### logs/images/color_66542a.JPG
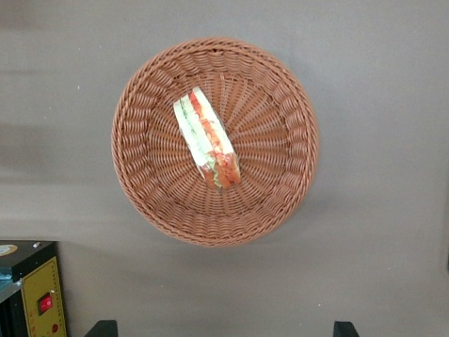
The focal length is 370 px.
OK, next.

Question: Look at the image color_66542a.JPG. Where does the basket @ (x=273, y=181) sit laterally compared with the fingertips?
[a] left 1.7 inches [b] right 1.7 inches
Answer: [b]

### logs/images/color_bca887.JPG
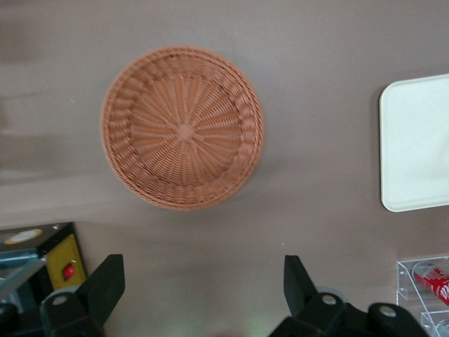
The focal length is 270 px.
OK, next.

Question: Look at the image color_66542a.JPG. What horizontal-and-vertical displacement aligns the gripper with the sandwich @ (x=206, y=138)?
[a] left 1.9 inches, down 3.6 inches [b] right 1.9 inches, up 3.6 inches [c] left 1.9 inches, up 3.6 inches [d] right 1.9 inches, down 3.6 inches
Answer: [c]

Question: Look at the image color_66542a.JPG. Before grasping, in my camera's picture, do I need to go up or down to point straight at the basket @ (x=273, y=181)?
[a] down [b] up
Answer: [b]

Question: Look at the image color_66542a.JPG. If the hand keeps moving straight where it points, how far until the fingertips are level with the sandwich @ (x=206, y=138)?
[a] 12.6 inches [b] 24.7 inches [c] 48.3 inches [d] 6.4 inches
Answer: [a]

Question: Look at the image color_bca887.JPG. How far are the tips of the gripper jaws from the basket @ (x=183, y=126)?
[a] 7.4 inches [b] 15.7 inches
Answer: [b]

